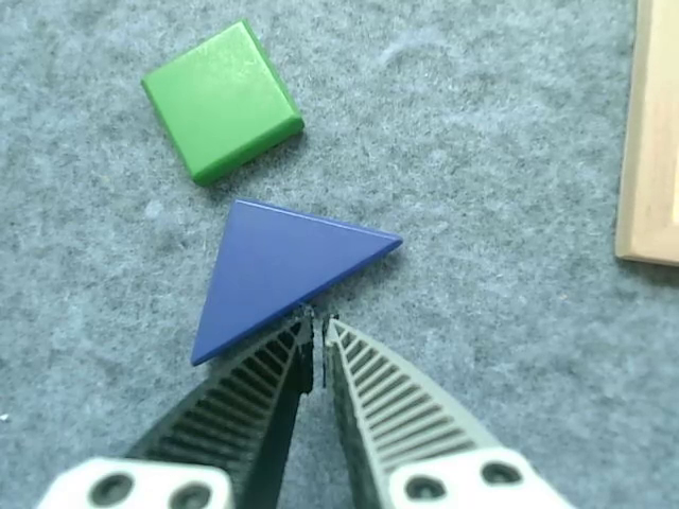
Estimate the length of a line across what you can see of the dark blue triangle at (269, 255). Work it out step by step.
Actual size ~ 3.3 cm
Endpoints: (237, 200), (299, 304)
Size in pixels = sqrt((299 - 237)**2 + (304 - 200)**2) = 121 px
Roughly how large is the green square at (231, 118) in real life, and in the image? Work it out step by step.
Actual size ~ 3.6 cm
Endpoints: (192, 49), (254, 158)
Size in pixels = sqrt((254 - 192)**2 + (158 - 49)**2) = 125 px
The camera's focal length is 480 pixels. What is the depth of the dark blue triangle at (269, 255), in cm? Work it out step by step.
Distance from the camera = focal length * actual size / size in pixels = 480 * 3.3 / 121 = 13.1 cm
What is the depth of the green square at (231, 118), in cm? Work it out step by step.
Distance from the camera = focal length * actual size / size in pixels = 480 * 3.6 / 125 = 13.8 cm
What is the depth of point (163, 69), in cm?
13.7
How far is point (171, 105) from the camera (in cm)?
13.5
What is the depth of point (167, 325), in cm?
13.8
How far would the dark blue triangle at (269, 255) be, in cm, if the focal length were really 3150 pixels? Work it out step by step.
Distance from the camera = focal length * actual size / size in pixels = 3150 * 3.3 / 121 = 85.9 cm
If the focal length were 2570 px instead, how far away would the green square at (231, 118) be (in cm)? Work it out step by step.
Distance from the camera = focal length * actual size / size in pixels = 2570 * 3.6 / 125 = 74.0 cm
